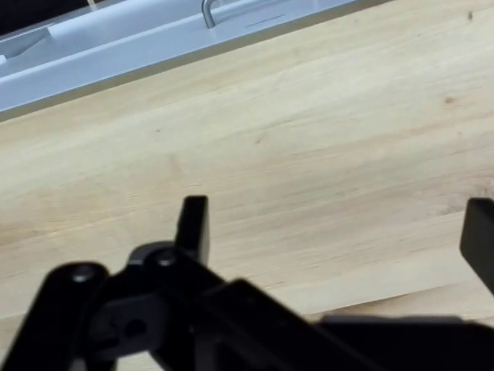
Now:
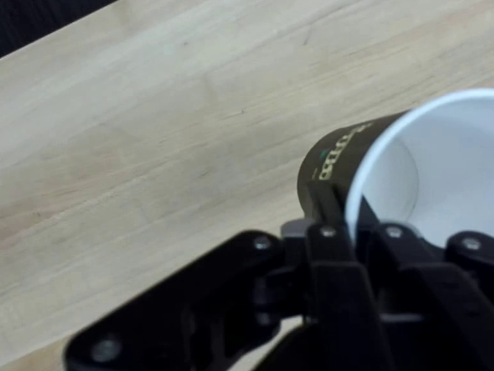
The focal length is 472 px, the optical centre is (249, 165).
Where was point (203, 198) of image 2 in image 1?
[165, 235]
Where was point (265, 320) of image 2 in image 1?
on the gripper
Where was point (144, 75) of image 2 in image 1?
[122, 148]
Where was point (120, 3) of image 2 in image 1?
[104, 93]
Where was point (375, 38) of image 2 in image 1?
[316, 145]
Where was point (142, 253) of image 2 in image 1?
[115, 264]
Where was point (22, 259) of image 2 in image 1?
[24, 257]
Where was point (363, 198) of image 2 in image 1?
moved
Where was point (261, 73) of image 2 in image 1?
[219, 159]
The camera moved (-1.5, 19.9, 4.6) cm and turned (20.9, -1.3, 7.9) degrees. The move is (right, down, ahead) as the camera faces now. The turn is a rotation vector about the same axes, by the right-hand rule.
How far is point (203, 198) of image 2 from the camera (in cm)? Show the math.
In image 1: (165, 235)
Lens distortion: small
Without the rotation = (165, 235) rotated by (-20.9, 1.3, -7.9) degrees = (190, 441)
Parallax in y = 441 - 198 = 243 px
Pixels from centre = 441 - 165 = 276 px
Depth = (focal length × move down - pixels from centre × move ahead) / parallax = (472 × 19.9 - 276 × 4.6) / 243 = (9392.8 - 1269.6) / 243 = 8123.2 / 243 = 33.4 cm
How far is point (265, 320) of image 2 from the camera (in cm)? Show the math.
In image 1: it moves with the camera, so can't triangulate
Estimated depth ≈ 12.3 cm
